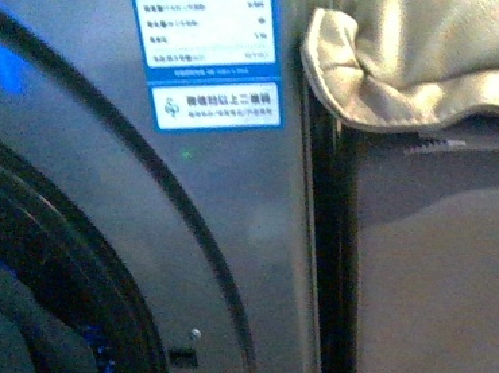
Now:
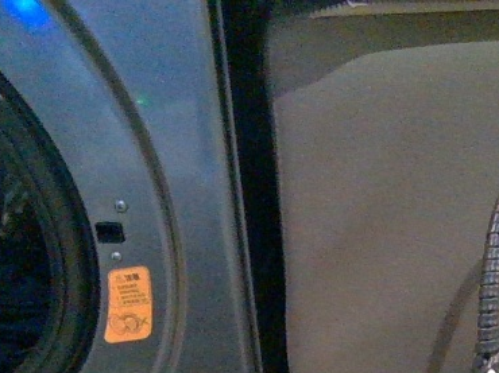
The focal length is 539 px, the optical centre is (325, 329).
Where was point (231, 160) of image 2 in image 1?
[312, 291]
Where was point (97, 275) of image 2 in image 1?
out of view
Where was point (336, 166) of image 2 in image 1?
[419, 294]
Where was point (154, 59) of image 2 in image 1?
[242, 204]
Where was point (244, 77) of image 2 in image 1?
[328, 207]
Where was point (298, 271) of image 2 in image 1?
out of view
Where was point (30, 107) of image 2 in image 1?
[108, 243]
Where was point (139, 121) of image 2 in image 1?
[221, 259]
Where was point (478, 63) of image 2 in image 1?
out of view
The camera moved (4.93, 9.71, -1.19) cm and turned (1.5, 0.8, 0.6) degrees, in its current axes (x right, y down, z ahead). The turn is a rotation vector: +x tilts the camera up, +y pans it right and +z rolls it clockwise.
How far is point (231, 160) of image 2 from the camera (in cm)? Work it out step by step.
Same point in image 1: (312, 291)
Lens distortion: small
With the camera's turn undone = (312, 291) rotated by (-1.5, -0.8, -0.6) degrees = (304, 305)
Shift in y = 305 - 160 = 145 px
Pixels from centre = 305 - 329 = -24 px
Depth = (focal length * move down - pixels from centre * move ahead) / shift = (539 * 9.71 - (-24) * (-1.19)) / 145 = (5233.69 - 28.56) / 145 = 5205.13 / 145 = 35.9 cm
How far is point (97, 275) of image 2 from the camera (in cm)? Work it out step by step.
Same point in image 1: out of view, so can't triangulate
Depth by eye: about 39.2 cm
